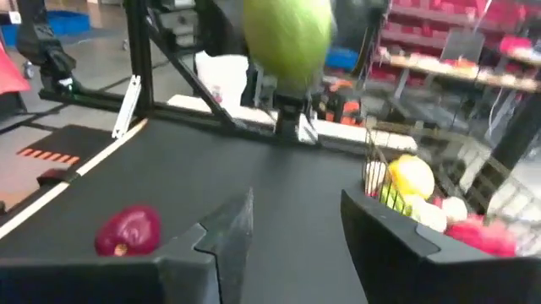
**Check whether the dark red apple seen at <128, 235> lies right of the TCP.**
No.

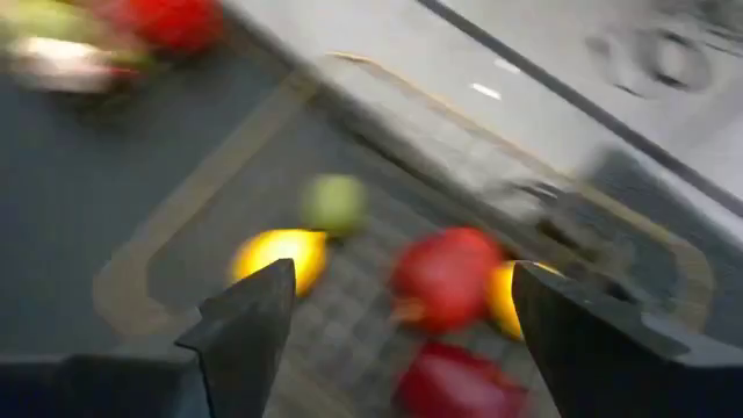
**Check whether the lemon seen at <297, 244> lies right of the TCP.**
No.

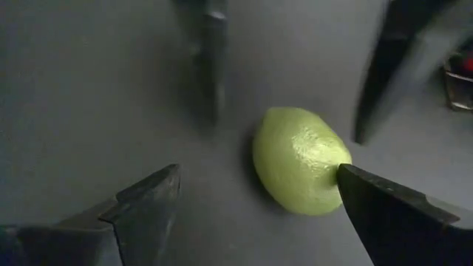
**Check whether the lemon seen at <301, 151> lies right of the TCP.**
Yes.

